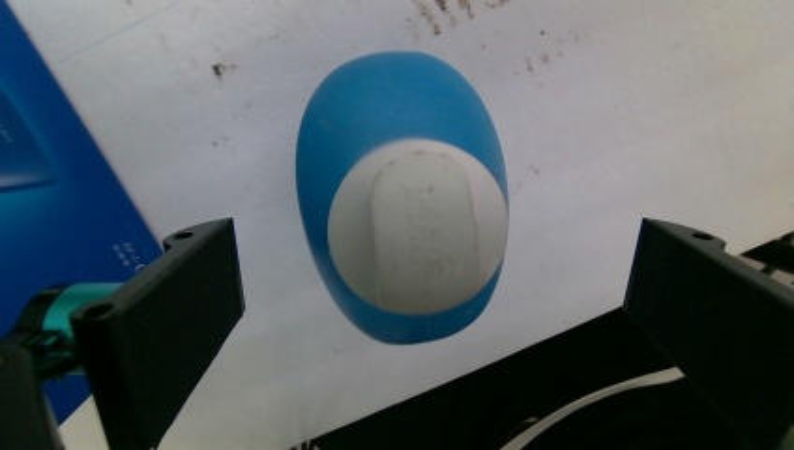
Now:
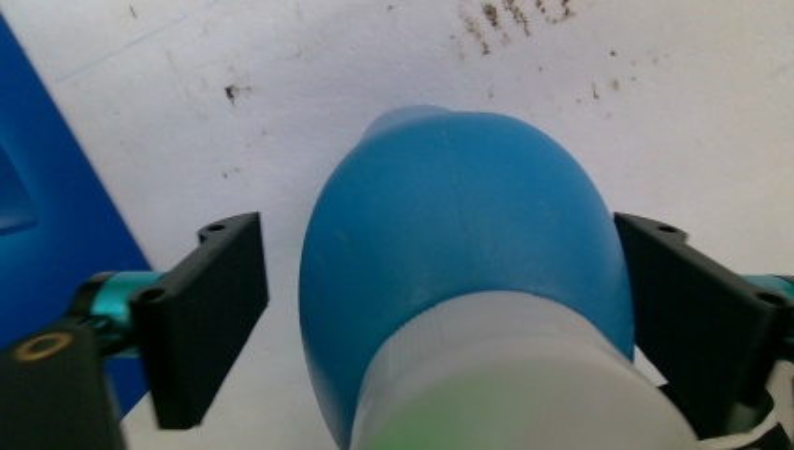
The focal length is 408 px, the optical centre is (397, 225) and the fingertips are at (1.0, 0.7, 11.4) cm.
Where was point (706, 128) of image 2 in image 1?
[621, 94]
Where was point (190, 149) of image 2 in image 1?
[182, 121]
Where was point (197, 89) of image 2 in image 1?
[187, 67]
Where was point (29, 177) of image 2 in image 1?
[42, 143]
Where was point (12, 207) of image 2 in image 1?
[25, 168]
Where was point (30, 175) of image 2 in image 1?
[43, 142]
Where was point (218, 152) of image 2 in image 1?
[208, 123]
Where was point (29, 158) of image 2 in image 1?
[41, 127]
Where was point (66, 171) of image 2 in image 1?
[72, 141]
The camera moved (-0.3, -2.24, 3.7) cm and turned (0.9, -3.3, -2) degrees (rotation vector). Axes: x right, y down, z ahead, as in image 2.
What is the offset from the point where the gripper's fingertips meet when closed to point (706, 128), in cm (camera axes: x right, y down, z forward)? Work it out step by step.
In image 1: (621, 94)
Lens distortion: small
Without the rotation = (621, 94) rotated by (-0.9, 3.3, 2) degrees = (656, 105)
Disparity in x = 656 - 706 = -50 px
Pixels from centre = 656 - 397 = 259 px
Depth = (focal length * move right - pixels from centre * move ahead) / disparity = (408 * (-0.3) - 259 * 3.7) / (-50) = (-122.4 - 958.3) / (-50) = -1080.7 / (-50) = 21.6 cm
Right of the camera ≈ 16.6 cm
Down from the camera ≈ -5.2 cm
From the fingertips = (right, down, depth) - fingertips = (16.6, -5.2, 21.6) - (1.0, 0.7, 11.4) = (15.6, -5.9, 10.2) cm
Would the fingertips close on that exact spot? no
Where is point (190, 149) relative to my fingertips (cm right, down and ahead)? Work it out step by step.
In image 1: (182, 121)
Lens distortion: small
Without the rotation = (182, 121) rotated by (-0.9, 3.3, 2) degrees = (215, 124)
Disparity in x = 215 - 190 = 25 px
Pixels from centre = 215 - 397 = -182 px
Depth = (focal length * move right - pixels from centre * move ahead) / disparity = (408 * (-0.3) - (-182) * 3.7) / 25 = (-122.4 - (-673.4)) / 25 = 551 / 25 = 22.0 cm
Right of the camera = (x - centre x) * depth / focal length = (190 - 397) * 22.0 / 408 = -11.2 cm
Down from the camera = (y - centre y) * depth / focal length = (149 - 225) * 22.0 / 408 = -4.1 cm
From the fingertips = (right, down, depth) - fingertips = (-11.2, -4.1, 22.0) - (1.0, 0.7, 11.4) = (-12.2, -4.8, 10.6) cm
Would the fingertips close on that exact spot? no
